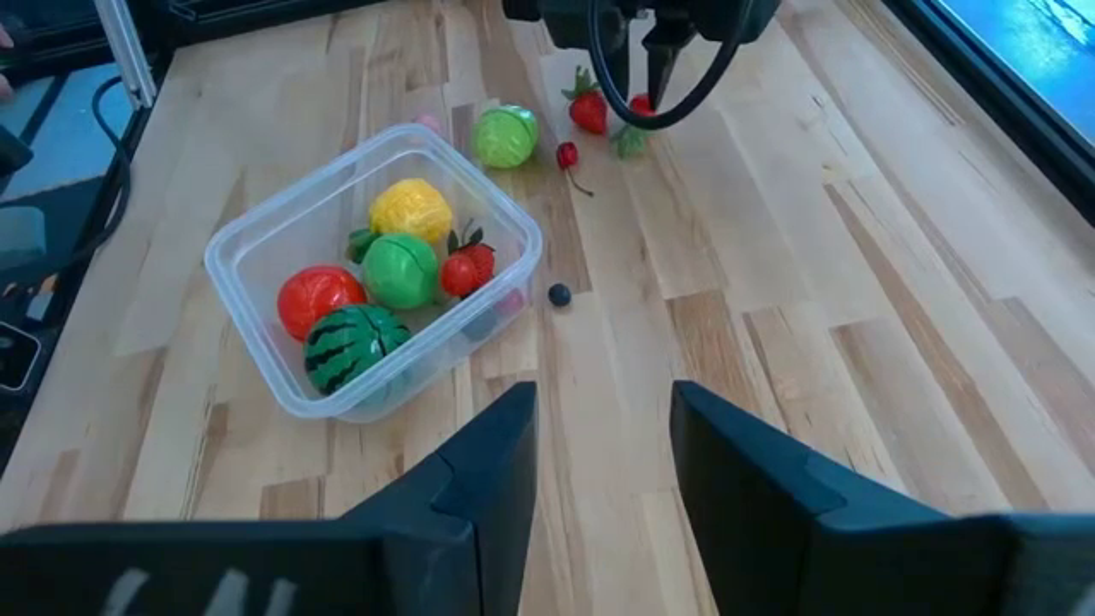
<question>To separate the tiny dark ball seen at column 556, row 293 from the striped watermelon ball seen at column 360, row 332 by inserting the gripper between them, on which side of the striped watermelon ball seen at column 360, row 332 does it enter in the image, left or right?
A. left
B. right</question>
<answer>B.</answer>
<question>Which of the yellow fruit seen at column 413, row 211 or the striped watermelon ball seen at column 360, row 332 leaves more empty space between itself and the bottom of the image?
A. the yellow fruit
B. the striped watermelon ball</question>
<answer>A.</answer>
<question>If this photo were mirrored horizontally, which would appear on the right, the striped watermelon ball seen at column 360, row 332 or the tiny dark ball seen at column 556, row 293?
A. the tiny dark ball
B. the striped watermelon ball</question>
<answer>B.</answer>
